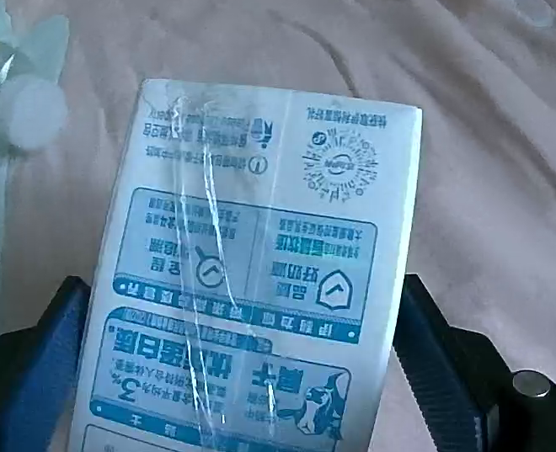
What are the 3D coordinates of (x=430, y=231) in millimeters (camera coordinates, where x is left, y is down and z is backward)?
(-61, 3, -202)

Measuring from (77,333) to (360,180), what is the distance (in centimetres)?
6.7

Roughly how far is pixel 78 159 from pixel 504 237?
0.209 metres

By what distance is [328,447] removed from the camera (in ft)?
0.304

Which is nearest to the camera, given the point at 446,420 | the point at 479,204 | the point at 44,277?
the point at 446,420

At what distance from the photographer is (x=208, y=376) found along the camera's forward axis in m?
0.098

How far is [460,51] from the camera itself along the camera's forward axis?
0.733 feet

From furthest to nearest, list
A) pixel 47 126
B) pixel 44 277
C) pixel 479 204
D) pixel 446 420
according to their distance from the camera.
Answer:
pixel 47 126, pixel 44 277, pixel 479 204, pixel 446 420

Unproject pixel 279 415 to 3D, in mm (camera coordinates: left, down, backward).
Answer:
(-1, 36, -95)

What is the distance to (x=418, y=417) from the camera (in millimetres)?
178

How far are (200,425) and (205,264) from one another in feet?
0.106

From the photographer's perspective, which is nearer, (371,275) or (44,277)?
(371,275)

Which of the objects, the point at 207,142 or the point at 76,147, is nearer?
the point at 207,142

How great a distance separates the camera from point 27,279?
0.781ft

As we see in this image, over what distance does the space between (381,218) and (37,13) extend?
1.048 ft

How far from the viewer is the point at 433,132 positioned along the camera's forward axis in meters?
0.217

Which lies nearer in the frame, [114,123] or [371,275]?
[371,275]

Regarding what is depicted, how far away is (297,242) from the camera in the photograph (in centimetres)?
9.9

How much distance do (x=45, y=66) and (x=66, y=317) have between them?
24.9 centimetres

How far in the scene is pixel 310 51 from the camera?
0.812 feet

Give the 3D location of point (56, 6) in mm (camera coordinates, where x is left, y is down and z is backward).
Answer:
(152, -148, -310)

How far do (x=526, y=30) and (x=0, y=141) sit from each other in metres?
0.288

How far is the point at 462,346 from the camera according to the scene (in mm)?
91
